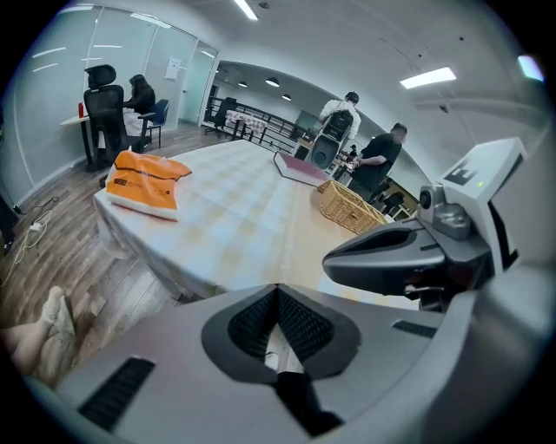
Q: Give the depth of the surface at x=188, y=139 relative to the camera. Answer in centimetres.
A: 216.9 cm, roughly.
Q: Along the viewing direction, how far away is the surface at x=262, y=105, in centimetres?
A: The surface at x=262, y=105 sits about 328.9 cm away.
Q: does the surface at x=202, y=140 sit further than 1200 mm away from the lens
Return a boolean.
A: true
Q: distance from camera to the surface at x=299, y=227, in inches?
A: The camera is 13.4 in from the surface at x=299, y=227.
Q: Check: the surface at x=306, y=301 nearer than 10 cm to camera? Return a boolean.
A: true
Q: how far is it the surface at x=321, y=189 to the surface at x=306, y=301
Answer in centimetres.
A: About 56.0 cm, straight-line.
